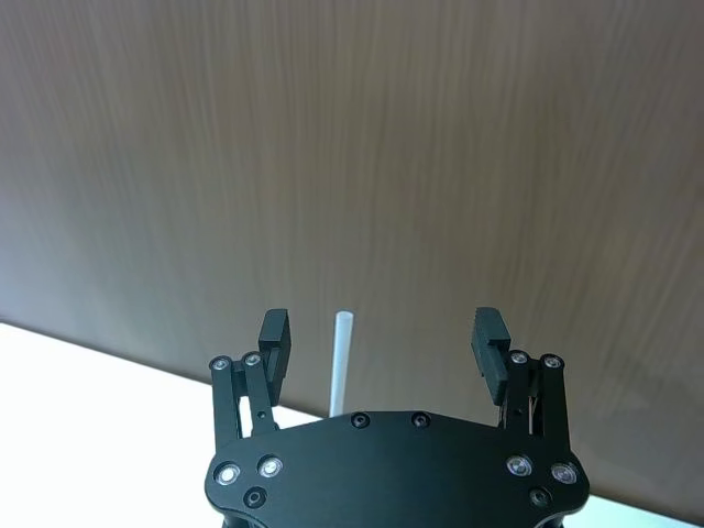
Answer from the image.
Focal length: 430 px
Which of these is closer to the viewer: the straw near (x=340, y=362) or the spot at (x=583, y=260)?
the straw near (x=340, y=362)
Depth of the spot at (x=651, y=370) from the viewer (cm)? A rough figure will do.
27 cm
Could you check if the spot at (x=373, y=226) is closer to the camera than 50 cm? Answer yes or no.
yes
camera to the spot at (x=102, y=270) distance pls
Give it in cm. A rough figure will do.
39 cm
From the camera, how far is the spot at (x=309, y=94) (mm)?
253 mm
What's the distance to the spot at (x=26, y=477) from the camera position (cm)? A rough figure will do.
37 cm
